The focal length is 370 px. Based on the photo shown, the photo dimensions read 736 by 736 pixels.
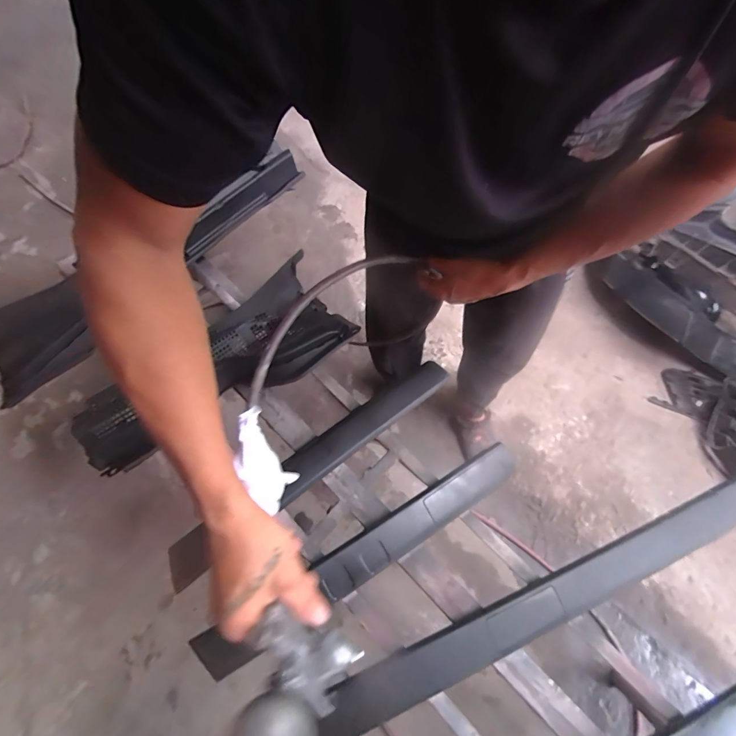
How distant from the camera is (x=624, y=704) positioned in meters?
0.954

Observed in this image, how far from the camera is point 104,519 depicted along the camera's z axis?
1143 millimetres

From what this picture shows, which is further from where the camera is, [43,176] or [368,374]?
[43,176]

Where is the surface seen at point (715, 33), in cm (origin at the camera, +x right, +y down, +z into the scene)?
(17.8, -17.2, 18.7)

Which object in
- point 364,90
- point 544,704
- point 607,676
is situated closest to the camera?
point 364,90

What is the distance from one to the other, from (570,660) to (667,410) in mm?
824

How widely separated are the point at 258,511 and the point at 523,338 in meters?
0.634

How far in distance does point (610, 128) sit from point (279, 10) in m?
0.211

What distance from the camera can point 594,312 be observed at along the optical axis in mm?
1334

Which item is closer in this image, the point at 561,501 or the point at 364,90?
the point at 364,90

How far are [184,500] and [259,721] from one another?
3.058 feet

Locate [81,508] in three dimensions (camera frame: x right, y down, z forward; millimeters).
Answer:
(-861, 424, 1133)

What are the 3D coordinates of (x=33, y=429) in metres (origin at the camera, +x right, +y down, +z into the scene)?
(-1.019, 0.188, 1.148)

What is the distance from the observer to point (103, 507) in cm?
116.2

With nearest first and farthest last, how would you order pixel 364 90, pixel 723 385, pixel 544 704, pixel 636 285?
pixel 364 90
pixel 544 704
pixel 723 385
pixel 636 285

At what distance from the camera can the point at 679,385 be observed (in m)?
1.227

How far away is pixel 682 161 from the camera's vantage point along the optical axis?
0.325m

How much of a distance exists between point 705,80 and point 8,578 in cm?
157.4

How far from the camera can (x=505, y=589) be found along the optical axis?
3.473 feet

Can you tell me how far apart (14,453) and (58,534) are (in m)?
0.272

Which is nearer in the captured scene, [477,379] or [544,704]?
[544,704]

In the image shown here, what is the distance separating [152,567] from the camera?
41.17 inches

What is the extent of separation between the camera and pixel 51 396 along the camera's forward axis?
1.175 metres
